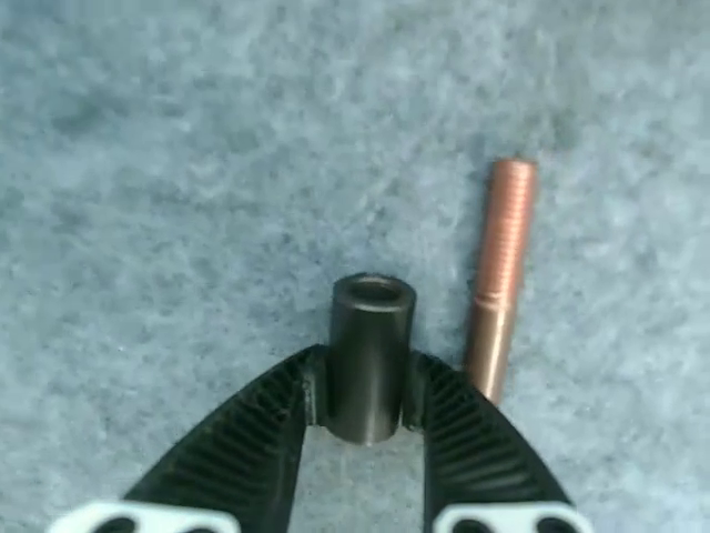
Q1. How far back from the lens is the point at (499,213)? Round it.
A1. The camera is 4 inches from the point at (499,213).

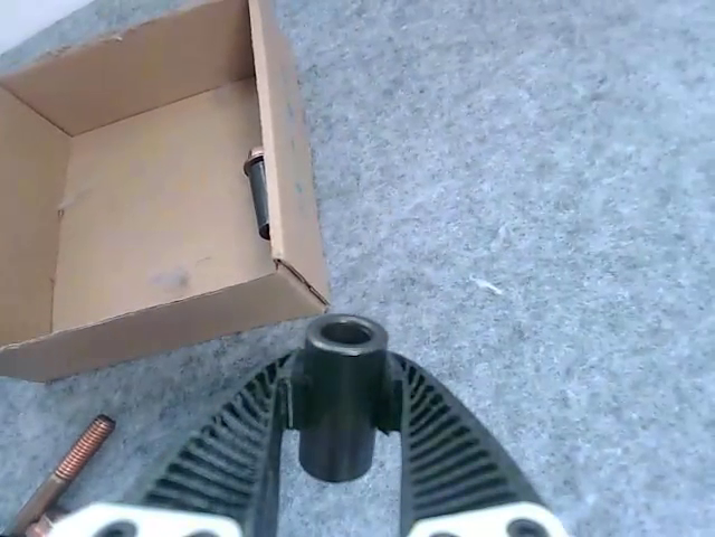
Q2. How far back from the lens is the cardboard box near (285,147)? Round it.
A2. The camera is 8 inches from the cardboard box near (285,147).

